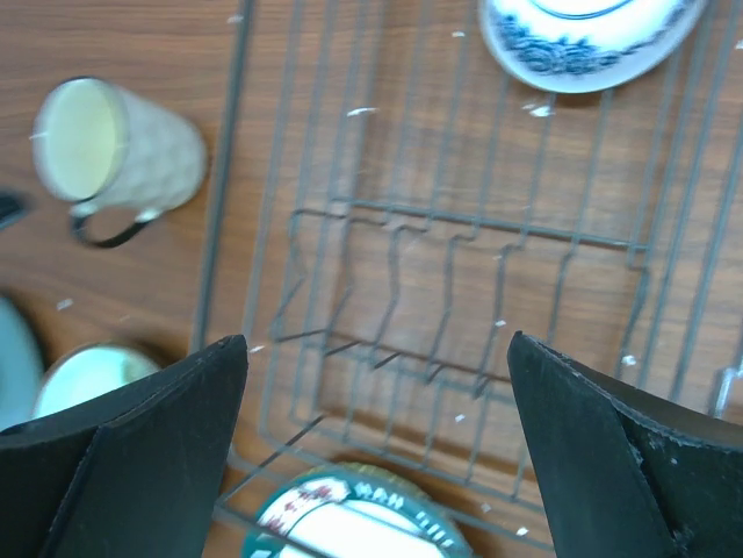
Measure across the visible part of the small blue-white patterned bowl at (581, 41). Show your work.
True size: about 10.1 cm
Edges: (488, 47), (677, 47)
Size in pixels = 677 - 488 = 189 px
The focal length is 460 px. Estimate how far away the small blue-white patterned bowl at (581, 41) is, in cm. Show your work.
Distance from the camera = focal length * true size / size in pixels = 460 * 10.1 / 189 = 24.6 cm
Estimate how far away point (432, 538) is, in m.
0.305
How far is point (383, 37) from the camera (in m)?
0.331
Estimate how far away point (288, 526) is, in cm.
34.9
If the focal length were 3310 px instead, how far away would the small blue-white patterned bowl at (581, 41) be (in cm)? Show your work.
Distance from the camera = focal length * true size / size in pixels = 3310 * 10.1 / 189 = 176.9 cm
